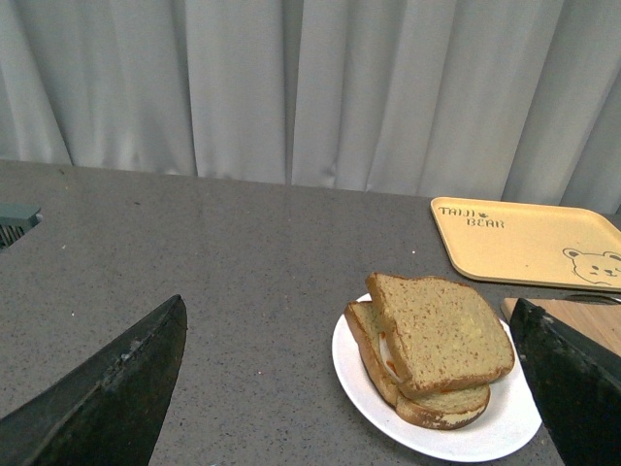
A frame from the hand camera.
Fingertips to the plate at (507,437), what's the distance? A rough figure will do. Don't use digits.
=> thirty centimetres
